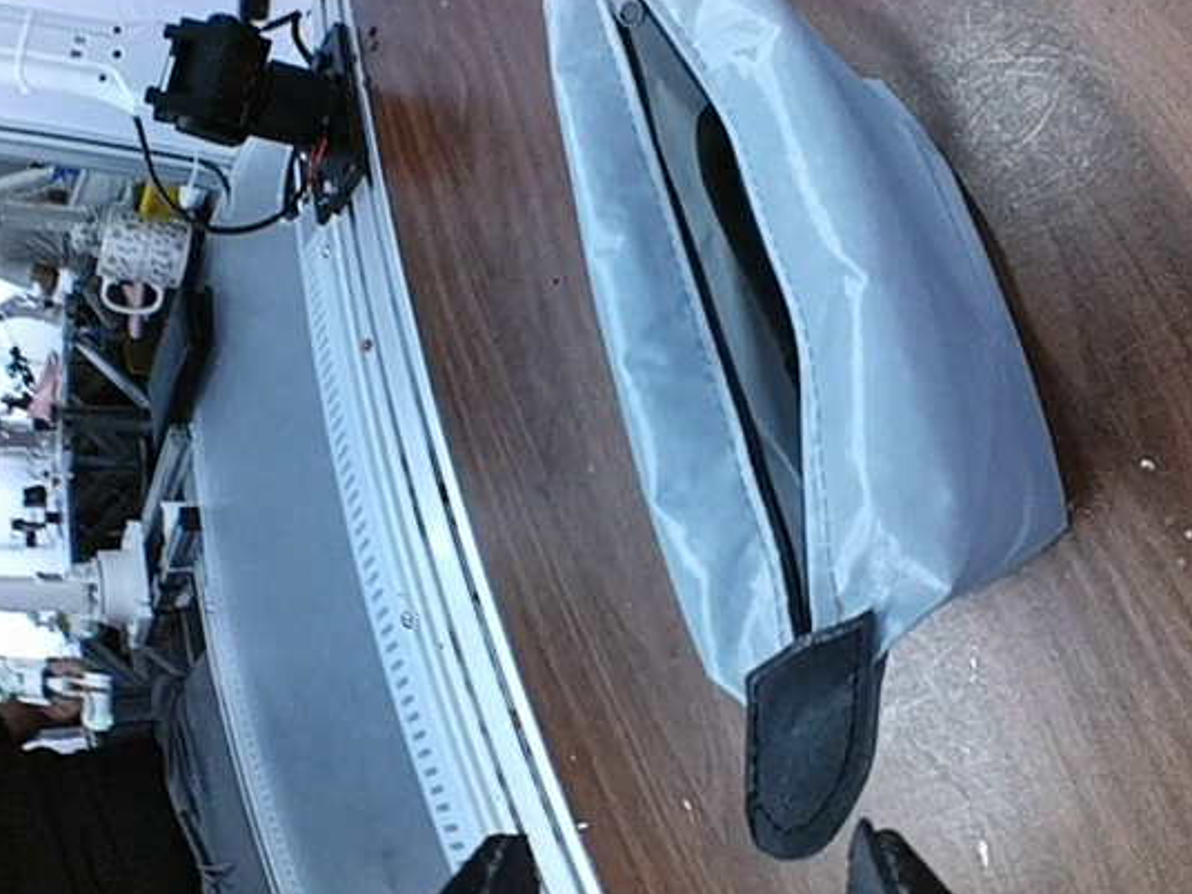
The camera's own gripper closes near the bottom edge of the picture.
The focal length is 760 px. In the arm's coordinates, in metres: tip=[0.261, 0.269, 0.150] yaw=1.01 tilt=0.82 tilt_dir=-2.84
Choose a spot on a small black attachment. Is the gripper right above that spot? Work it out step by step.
Small black attachment: pixel (812, 699)
Spot straight below the gripper: (765, 829)
Gap right in the picture ≈ 0.003 m
Gap up in the picture ≈ 0.020 m
Picture right, in the arm's axes = (cos(yaw), sin(yaw)) = (cos(1.01), sin(1.01)) = (0.532, 0.847)
Picture up, in the arm's axes = (-sin(yaw), cos(yaw)) = (-0.847, 0.532)
Move = gap right × picture right + gap up × picture up = 0.003 × (0.532, 0.847) + 0.020 × (-0.847, 0.532) = (-0.015, 0.013) m
Target = tip + move = (0.261, 0.269) + (-0.015, 0.013) = (0.246, 0.282) m
Distance to move = √((-0.015)² + 0.013²) = 0.01985 m
Lined up (within 0.02 m)? 0.01985 < 0.02, so yes
